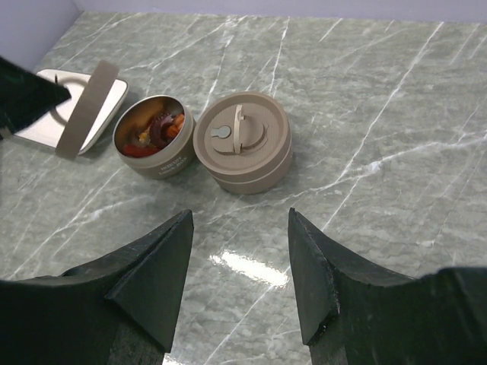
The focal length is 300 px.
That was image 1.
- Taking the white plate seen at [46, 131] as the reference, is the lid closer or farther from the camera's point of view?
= closer
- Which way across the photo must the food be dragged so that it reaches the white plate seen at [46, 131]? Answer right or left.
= left
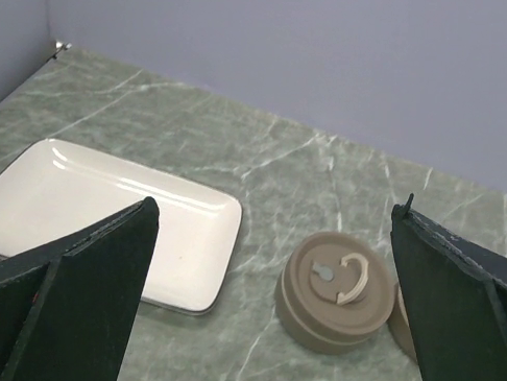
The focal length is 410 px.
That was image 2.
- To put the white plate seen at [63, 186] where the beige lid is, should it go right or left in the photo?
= right
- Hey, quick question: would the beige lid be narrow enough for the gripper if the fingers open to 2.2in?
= Nope
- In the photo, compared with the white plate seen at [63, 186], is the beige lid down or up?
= down
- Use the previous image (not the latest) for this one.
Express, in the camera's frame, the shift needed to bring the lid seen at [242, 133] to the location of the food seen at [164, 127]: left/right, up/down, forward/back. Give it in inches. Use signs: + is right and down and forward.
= (-4.3, -0.8, 2.6)
